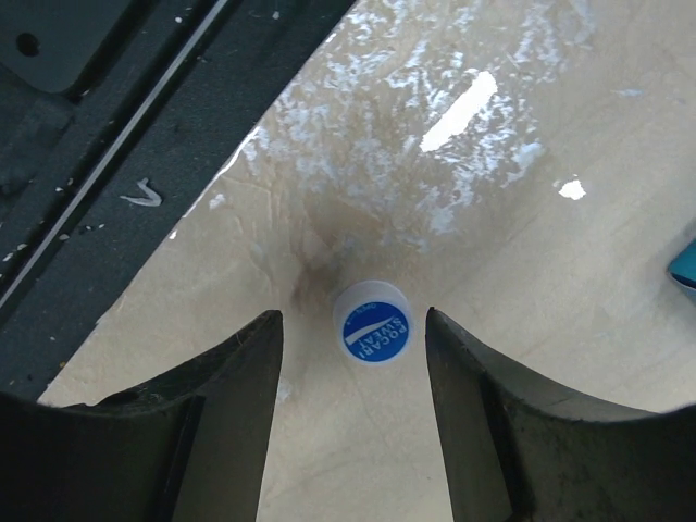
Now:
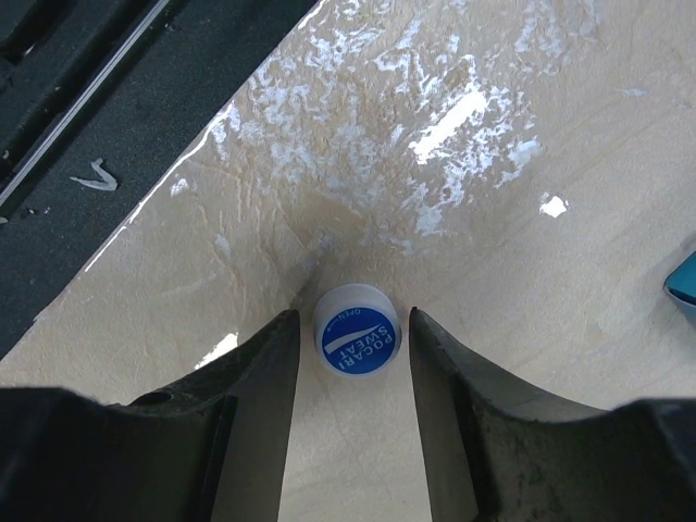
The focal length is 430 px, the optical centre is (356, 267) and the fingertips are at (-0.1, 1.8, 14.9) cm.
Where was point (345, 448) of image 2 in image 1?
[372, 430]
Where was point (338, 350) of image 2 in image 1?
[358, 341]
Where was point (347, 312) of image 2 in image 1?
[364, 307]
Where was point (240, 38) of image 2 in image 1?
[265, 64]
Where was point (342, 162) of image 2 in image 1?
[360, 172]
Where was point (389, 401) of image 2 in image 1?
[412, 386]
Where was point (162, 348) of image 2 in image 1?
[207, 344]
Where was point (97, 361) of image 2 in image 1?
[151, 357]
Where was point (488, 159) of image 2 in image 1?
[494, 162]
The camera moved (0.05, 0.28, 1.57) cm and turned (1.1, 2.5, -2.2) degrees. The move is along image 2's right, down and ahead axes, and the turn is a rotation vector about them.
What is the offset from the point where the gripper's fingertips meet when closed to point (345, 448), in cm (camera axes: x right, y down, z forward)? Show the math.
Same point in image 1: (372, 430)
Lens distortion: small
With the camera's turn undone = (372, 430) rotated by (-1.1, -2.5, 2.2) degrees = (347, 440)
Parallax in y = 440 - 448 = -8 px, too small to triangulate
Depth ~ 17.1 cm
Right of the camera = (x - centre x) * depth / focal length = (345 - 356) * 17.1 / 430 = -0.4 cm
Down from the camera = (y - centre y) * depth / focal length = (448 - 267) * 17.1 / 430 = 7.2 cm
Offset = (right, down, depth) - fingertips = (-0.4, 7.2, 17.1) - (-0.1, 1.8, 14.9) = (-0.3, 5.4, 2.2) cm
Between the fingers? no
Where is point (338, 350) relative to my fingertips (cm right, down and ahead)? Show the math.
Same point in image 1: (358, 341)
Lens distortion: small
With the camera's turn undone = (358, 341) rotated by (-1.1, -2.5, 2.2) degrees = (336, 349)
Parallax in x = 336 - 338 = -2 px, too small to triangulate
Depth ~ 13.9 cm
Right of the camera = (x - centre x) * depth / focal length = (338 - 356) * 13.9 / 430 = -0.6 cm
Down from the camera = (y - centre y) * depth / focal length = (350 - 267) * 13.9 / 430 = 2.7 cm
Offset = (right, down, depth) - fingertips = (-0.6, 2.7, 13.9) - (-0.1, 1.8, 14.9) = (-0.5, 0.9, -1.0) cm
Between the fingers? yes
